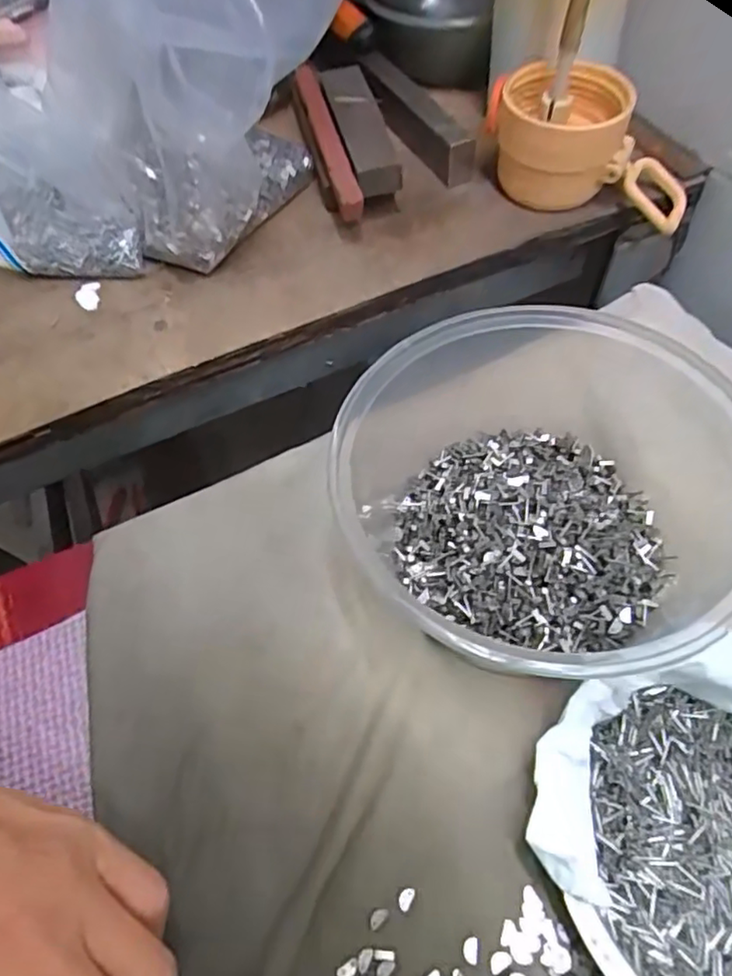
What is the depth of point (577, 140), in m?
0.298
